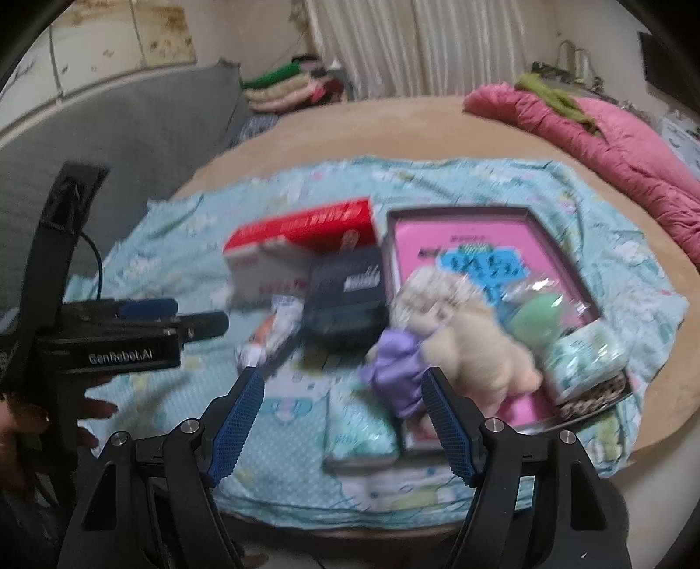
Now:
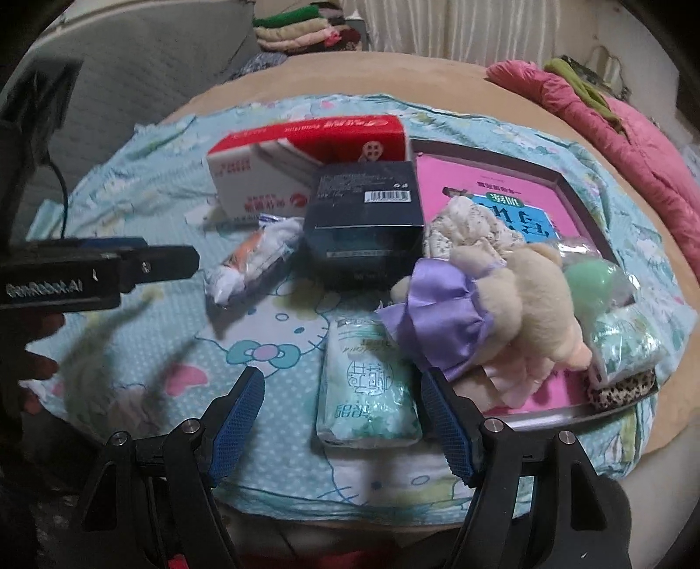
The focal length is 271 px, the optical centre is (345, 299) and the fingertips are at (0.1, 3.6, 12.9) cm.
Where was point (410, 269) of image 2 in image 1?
[377, 338]
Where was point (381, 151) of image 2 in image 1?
[358, 237]
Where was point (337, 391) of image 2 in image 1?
[335, 426]
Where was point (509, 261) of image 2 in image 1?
[451, 321]
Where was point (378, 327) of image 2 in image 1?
[362, 380]
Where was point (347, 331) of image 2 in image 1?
[342, 384]
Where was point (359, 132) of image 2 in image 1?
[338, 225]
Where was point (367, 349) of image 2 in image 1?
[356, 396]
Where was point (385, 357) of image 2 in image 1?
[369, 400]
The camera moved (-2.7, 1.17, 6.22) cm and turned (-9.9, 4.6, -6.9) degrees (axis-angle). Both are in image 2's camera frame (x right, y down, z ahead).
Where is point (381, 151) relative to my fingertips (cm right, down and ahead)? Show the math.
In image 1: (358, 237)
Lens distortion: too large to triangulate
Depth ≈ 19.0 cm
Right of the camera ≈ 2.9 cm
Down from the camera ≈ -11.7 cm
Offset = (right, down, depth) - fingertips = (2.9, -11.7, 19.0) - (0.1, 3.6, 12.9) = (2.8, -15.3, 6.1) cm
Would the fingertips close on that exact spot? no
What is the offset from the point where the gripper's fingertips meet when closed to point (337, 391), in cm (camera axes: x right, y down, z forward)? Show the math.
In image 1: (335, 426)
Lens distortion: too large to triangulate
Depth ≈ 13.2 cm
Right of the camera ≈ -0.4 cm
Down from the camera ≈ 4.7 cm
Offset = (right, down, depth) - fingertips = (-0.4, 4.7, 13.2) - (0.1, 3.6, 12.9) = (-0.5, 1.1, 0.3) cm
Would the fingertips close on that exact spot? maybe
